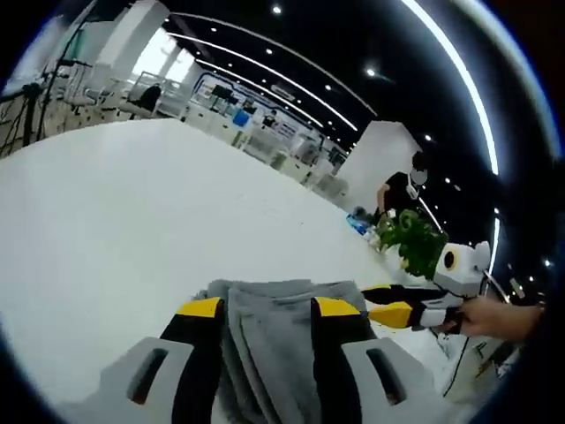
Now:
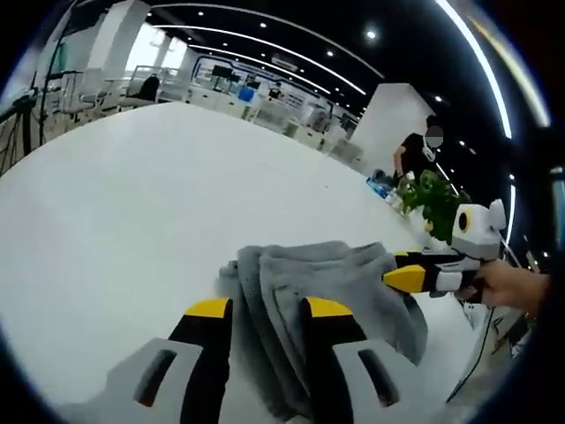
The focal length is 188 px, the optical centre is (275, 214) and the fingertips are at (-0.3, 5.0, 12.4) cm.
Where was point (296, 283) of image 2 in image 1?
[260, 314]
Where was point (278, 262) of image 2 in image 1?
[243, 296]
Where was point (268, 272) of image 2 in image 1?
[235, 303]
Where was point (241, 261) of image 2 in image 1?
[211, 292]
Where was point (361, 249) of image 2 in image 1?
[329, 285]
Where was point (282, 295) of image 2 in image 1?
[248, 323]
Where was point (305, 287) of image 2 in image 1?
[268, 319]
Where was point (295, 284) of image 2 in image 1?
[259, 316]
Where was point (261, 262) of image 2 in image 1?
[230, 294]
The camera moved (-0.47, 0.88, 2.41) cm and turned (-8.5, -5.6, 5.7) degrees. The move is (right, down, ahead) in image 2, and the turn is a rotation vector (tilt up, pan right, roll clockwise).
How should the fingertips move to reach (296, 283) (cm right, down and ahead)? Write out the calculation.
In image 1: (260, 314)
Lens distortion: small
With the camera's turn undone = (260, 314) rotated by (8.5, 5.6, -5.7) degrees = (287, 281)
Shift in x = 287 - 296 = -9 px, too small to triangulate
Depth by eye ≈ 13.5 cm
Right of the camera ≈ 1.6 cm
Down from the camera ≈ 5.2 cm
Offset = (right, down, depth) - fingertips = (1.6, 5.2, 13.5) - (-0.3, 5.0, 12.4) = (1.9, 0.2, 1.1) cm
Between the fingers? maybe
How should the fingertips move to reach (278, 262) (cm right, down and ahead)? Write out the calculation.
In image 1: (243, 296)
Lens distortion: small
With the camera's turn undone = (243, 296) rotated by (8.5, 5.6, -5.7) degrees = (269, 266)
Shift in x = 269 - 278 = -9 px, too small to triangulate
Depth by eye ≈ 14.8 cm
Right of the camera = (x - centre x) * depth / focal length = (278 - 275) * 14.8 / 188 = 0.2 cm
Down from the camera = (y - centre y) * depth / focal length = (262 - 214) * 14.8 / 188 = 3.8 cm
Offset = (right, down, depth) - fingertips = (0.2, 3.8, 14.8) - (-0.3, 5.0, 12.4) = (0.5, -1.2, 2.4) cm
Between the fingers? no
